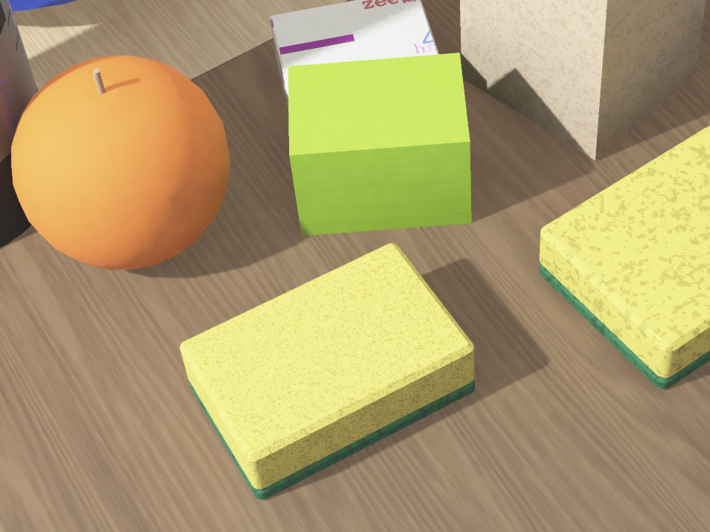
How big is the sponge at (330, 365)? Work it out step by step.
True span ≈ 8.9 cm
Endpoints: (213, 426), (445, 307)
Apparent span = √((445 − 213)² + (426 − 307)²) = 261 px
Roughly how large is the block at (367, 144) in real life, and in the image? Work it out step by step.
True span ≈ 6.5 cm
Endpoints: (289, 151), (469, 137)
Apparent span = √((469 − 289)² + (151 − 137)²) = 181 px
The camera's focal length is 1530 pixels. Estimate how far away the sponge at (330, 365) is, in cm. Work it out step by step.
Distance from the camera = focal length × true span / apparent span = 1530 × 8.9 / 261 = 52.2 cm
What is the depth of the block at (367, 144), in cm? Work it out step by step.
Distance from the camera = focal length × true span / apparent span = 1530 × 6.5 / 181 = 54.9 cm
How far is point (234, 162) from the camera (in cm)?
61.8
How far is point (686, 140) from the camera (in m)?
0.574
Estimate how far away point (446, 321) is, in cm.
52.6
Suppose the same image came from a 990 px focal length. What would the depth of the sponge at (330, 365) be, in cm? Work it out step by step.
Distance from the camera = focal length × true span / apparent span = 990 × 8.9 / 261 = 33.8 cm
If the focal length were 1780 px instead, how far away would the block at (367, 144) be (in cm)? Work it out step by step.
Distance from the camera = focal length × true span / apparent span = 1780 × 6.5 / 181 = 63.9 cm
